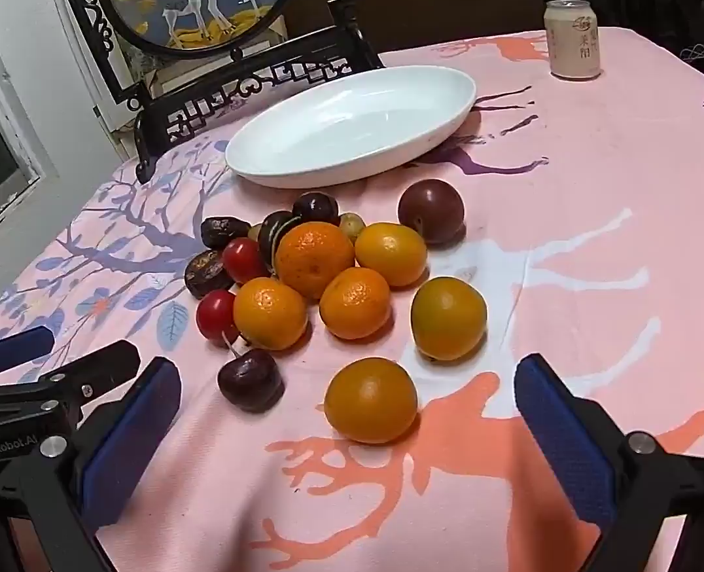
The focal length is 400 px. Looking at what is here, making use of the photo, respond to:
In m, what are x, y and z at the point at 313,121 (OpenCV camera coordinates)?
(-0.046, -0.193, 0.447)

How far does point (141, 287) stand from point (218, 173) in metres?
0.184

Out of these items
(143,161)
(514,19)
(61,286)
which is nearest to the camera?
(61,286)

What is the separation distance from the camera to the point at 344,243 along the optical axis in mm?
222

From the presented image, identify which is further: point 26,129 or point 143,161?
point 26,129

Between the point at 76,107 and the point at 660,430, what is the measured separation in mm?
1655

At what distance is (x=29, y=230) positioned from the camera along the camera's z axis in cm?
103.5

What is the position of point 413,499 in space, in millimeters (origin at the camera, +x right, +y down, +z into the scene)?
(24, 84, 141)

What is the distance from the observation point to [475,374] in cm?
17.4

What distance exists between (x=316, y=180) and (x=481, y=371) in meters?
0.190

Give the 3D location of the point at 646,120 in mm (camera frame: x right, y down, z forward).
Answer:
(265, -139, 266)

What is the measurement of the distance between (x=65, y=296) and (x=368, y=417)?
0.364m

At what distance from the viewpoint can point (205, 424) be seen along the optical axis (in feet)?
0.641

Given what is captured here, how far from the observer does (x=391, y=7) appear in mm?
1009

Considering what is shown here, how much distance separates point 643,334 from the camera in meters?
0.153

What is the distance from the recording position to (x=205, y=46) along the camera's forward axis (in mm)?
477

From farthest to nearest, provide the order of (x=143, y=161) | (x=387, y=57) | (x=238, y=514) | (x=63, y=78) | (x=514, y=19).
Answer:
(x=63, y=78) → (x=514, y=19) → (x=387, y=57) → (x=143, y=161) → (x=238, y=514)

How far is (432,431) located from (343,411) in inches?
1.55

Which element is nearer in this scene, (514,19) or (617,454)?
(617,454)

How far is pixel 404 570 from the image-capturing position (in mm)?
120

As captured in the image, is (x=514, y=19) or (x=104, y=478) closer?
(x=104, y=478)

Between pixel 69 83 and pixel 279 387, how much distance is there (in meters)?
1.519

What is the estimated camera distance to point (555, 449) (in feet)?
0.292
